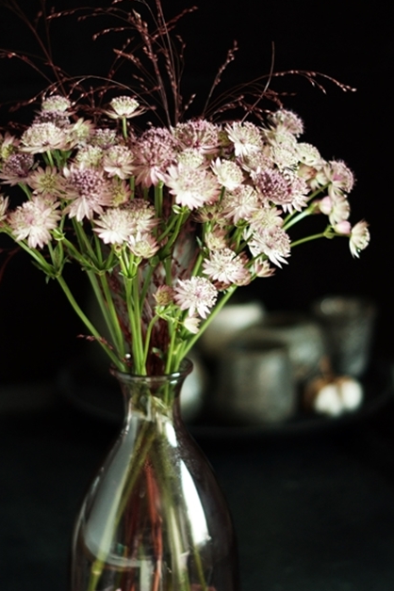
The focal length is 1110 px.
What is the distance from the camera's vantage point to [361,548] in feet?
3.51

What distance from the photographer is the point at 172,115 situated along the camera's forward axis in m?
1.37

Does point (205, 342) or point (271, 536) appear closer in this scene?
point (271, 536)

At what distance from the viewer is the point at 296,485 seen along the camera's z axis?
3.99 ft

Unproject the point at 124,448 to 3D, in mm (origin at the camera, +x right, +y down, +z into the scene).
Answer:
(-52, 110, 802)

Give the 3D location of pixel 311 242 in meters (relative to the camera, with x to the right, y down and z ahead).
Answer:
(0.16, -0.08, 1.58)

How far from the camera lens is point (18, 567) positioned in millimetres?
1046

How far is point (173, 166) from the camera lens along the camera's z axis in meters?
0.70

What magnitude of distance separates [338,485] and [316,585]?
228 mm

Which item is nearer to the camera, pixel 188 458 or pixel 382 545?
pixel 188 458

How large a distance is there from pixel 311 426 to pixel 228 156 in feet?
1.94

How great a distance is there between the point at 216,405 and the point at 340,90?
0.50 meters

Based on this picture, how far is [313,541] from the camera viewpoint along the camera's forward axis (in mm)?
1087

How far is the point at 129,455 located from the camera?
80 centimetres

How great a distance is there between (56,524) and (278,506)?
23 centimetres

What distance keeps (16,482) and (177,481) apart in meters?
0.50

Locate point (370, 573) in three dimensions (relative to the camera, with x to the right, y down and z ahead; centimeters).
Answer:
(16, 25, 102)

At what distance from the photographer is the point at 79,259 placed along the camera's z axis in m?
0.75

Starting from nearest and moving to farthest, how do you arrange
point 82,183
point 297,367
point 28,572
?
point 82,183 → point 28,572 → point 297,367

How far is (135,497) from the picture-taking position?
2.60ft

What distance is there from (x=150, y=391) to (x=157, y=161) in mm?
174

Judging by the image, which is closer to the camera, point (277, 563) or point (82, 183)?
point (82, 183)

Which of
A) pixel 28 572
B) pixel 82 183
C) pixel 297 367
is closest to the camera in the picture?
pixel 82 183
